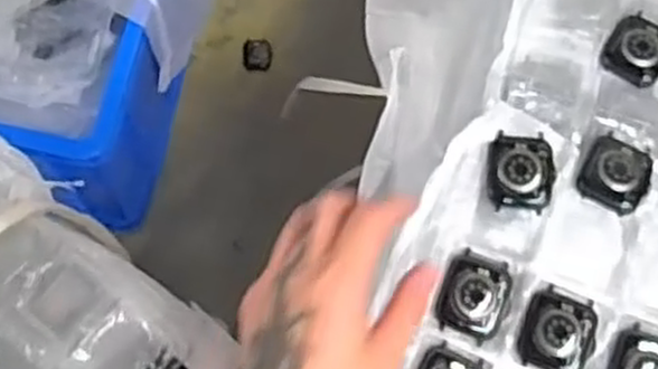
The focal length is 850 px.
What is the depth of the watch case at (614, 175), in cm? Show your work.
Opposite edges: (584, 159), (647, 191)
Physical span: about 4.3 cm
Span in the image = sqrt((647 - 584)^2 + (191 - 159)^2) = 71 px
Depth = focal length * physical span / span in the image = 850 * 4.3 / 71 = 51.5 cm
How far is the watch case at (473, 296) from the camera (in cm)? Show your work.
Opposite edges: (487, 259), (461, 334)
Physical span: about 4.6 cm
Span in the image = sqrt((487 - 461)^2 + (334 - 259)^2) = 79 px
Depth = focal length * physical span / span in the image = 850 * 4.6 / 79 = 49.5 cm
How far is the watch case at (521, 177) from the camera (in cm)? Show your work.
Opposite edges: (521, 136), (521, 210)
Physical span: about 4.4 cm
Span in the image = 210 - 136 = 74 px
Depth = focal length * physical span / span in the image = 850 * 4.4 / 74 = 50.5 cm
